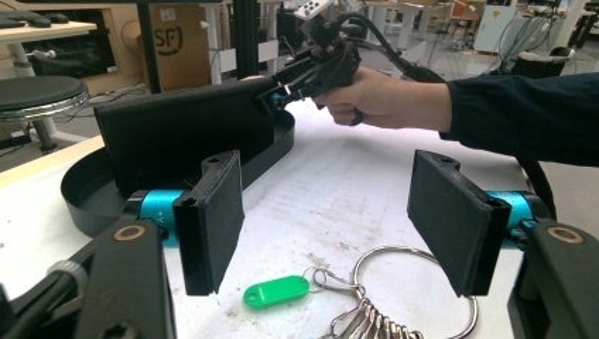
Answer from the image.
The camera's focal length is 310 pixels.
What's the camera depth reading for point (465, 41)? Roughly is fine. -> roughly 3960 mm
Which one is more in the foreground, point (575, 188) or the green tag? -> the green tag
